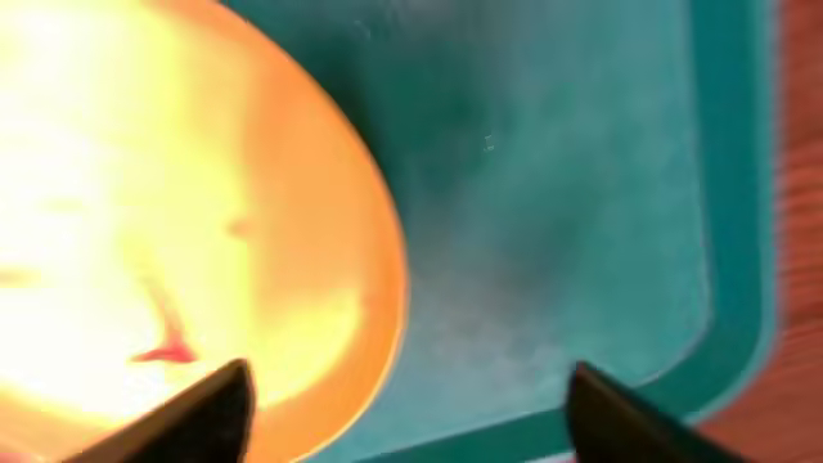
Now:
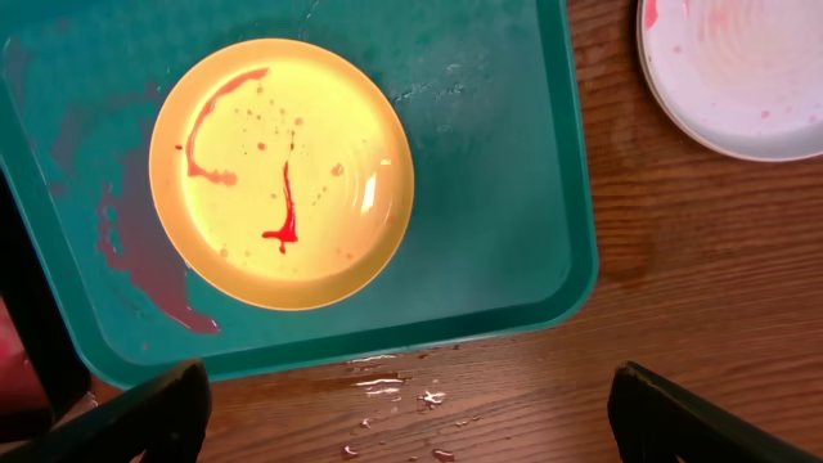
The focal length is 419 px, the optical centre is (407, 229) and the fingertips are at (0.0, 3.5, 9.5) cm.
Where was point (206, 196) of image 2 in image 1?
out of view
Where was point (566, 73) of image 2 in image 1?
out of view
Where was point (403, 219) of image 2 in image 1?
[392, 298]
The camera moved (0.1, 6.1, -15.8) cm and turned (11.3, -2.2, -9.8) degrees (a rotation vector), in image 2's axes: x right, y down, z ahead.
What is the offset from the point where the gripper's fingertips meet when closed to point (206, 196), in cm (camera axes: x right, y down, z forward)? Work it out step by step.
Same point in image 1: out of view, so can't triangulate
Depth ~ 30.9 cm
Right of the camera ~ -15.0 cm
Down from the camera ~ -2.5 cm
Offset = (right, down, depth) - fingertips = (-15.0, -2.5, 30.9) - (0.0, 3.5, 9.5) = (-15.0, -6.0, 21.4) cm
Between the fingers? no
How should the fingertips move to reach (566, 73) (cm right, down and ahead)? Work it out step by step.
Same point in image 1: out of view, so can't triangulate
Depth ~ 26.7 cm
Right of the camera = (x - centre x) * depth / focal length = (566 - 407) * 26.7 / 419 = 10.1 cm
Down from the camera = (y - centre y) * depth / focal length = (73 - 229) * 26.7 / 419 = -9.9 cm
Offset = (right, down, depth) - fingertips = (10.1, -9.9, 26.7) - (0.0, 3.5, 9.5) = (10.1, -13.4, 17.2) cm
Between the fingers? no
